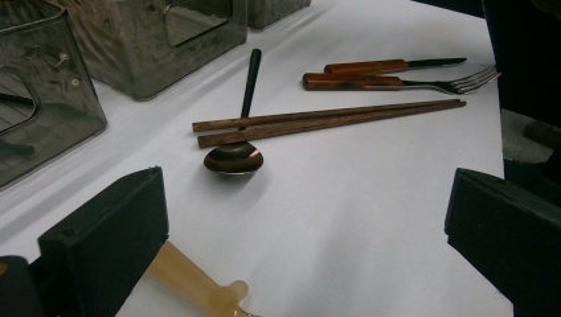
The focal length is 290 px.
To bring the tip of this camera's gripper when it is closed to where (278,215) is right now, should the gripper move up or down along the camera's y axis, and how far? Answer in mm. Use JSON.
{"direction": "down", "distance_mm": 26}

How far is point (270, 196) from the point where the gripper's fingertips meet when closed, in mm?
66

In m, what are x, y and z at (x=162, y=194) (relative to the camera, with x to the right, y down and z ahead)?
(-0.032, 0.010, 0.078)

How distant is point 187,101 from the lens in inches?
9.06

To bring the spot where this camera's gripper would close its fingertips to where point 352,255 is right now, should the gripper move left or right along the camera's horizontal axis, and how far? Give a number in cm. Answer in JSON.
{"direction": "right", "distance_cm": 2.9}

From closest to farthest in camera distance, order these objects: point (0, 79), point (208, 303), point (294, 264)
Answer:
point (208, 303) < point (294, 264) < point (0, 79)

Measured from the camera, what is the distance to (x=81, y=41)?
0.210 m

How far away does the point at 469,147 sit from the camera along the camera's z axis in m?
0.231

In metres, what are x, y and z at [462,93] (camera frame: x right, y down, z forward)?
(0.185, -0.067, 0.290)

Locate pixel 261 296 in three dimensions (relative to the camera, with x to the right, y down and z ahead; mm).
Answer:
(-9, 65, 135)

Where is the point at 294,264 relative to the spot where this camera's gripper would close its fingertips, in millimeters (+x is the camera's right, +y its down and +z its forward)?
(-3, 47, 34)

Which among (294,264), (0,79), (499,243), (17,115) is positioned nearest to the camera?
(499,243)

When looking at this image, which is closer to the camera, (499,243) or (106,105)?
(499,243)

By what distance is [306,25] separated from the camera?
14.28 inches

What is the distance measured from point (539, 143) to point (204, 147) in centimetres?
168.7

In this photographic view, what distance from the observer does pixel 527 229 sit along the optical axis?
64 mm

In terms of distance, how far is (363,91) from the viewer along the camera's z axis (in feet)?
0.887

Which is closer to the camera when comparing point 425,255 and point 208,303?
point 208,303

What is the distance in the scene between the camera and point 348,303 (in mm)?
137

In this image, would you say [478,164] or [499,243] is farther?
[478,164]

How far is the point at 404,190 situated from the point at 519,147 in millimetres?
1484

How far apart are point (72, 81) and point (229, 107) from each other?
0.103 meters

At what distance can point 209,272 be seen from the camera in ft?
0.459

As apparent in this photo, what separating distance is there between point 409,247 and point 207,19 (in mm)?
232

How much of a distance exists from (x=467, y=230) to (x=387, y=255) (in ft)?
0.285

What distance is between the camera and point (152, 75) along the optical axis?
0.219 m

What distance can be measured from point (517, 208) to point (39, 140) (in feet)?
0.712
